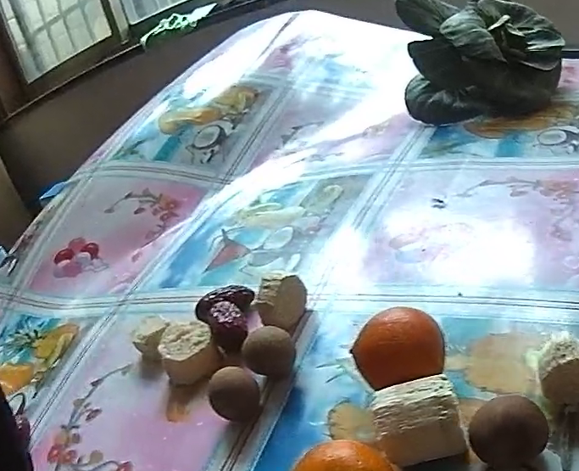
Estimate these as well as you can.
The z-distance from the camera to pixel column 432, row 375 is one hundred seventy-three millimetres.
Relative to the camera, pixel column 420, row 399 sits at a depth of one hundred fifty-four millimetres.
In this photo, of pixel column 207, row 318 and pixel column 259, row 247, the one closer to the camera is pixel column 207, row 318.
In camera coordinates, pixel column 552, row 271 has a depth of two hundred twenty-two millimetres.
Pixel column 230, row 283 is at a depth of three hundred four millimetres.
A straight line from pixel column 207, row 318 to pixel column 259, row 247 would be eighty-one millimetres long.
